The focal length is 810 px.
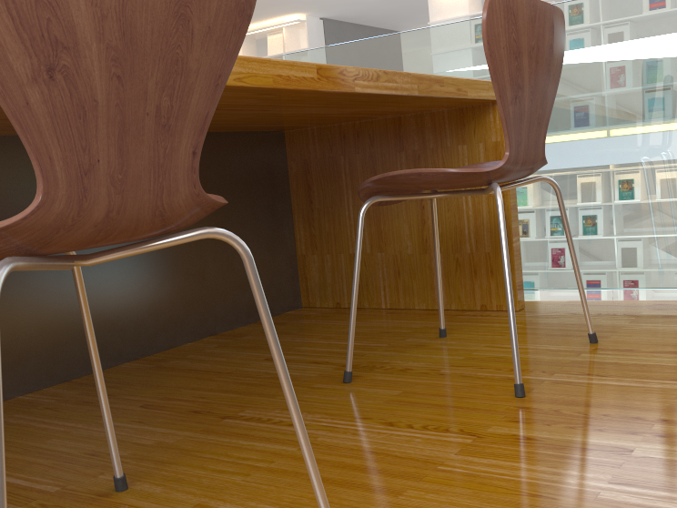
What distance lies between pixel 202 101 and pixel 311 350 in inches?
46.2

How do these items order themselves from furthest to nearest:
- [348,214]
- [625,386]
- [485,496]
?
[348,214], [625,386], [485,496]

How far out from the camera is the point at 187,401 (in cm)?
156

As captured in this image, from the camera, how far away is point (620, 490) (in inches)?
38.0

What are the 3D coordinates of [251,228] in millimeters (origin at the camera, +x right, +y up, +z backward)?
(-254, 76, -2368)

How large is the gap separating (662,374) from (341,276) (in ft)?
3.88

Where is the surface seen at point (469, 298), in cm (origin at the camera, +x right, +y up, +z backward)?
(36, -12, -222)

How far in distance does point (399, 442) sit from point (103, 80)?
73 cm

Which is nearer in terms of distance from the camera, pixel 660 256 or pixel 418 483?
pixel 418 483

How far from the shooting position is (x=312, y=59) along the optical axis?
2503 millimetres

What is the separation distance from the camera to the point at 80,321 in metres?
1.87

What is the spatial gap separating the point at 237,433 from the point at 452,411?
36cm

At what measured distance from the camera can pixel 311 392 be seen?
154 centimetres

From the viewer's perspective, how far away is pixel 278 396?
154cm

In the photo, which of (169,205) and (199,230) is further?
(199,230)

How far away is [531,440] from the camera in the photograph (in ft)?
3.82

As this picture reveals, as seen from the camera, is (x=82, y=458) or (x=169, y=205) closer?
(x=169, y=205)

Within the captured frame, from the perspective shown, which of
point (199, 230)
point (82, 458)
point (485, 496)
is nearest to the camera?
point (199, 230)

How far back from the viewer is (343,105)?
5.81 ft

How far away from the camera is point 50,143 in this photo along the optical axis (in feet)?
2.19

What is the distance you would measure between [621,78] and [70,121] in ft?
5.61

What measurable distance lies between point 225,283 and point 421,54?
86 cm

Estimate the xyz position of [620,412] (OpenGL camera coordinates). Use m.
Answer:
(0.44, -0.25, -1.25)
